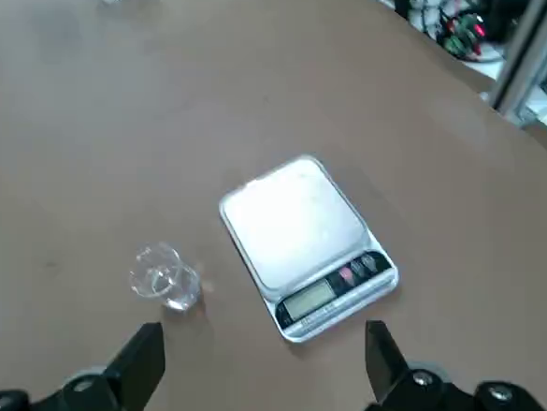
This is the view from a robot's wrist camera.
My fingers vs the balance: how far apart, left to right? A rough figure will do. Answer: Right: 4 centimeters
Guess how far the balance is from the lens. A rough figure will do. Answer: Approximately 41 centimeters
